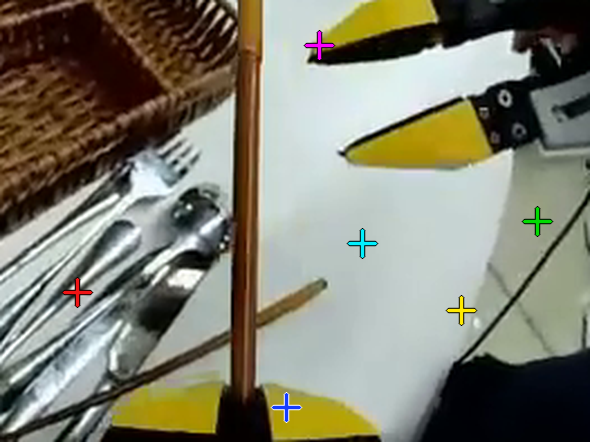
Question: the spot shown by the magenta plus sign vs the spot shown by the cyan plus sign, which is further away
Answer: The spot shown by the cyan plus sign.

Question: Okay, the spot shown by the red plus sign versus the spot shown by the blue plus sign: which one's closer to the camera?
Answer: The spot shown by the blue plus sign.

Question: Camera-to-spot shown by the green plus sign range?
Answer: 2.353 meters.

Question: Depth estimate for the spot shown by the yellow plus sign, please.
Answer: 0.401 meters.

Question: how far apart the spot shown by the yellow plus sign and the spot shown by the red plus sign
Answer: 0.319 meters.

